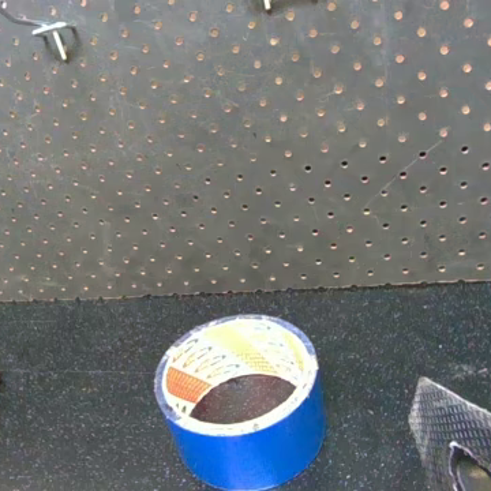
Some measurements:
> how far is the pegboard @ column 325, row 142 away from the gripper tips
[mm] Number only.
257
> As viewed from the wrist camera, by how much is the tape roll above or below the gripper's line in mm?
down by 115
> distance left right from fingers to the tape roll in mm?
right by 20
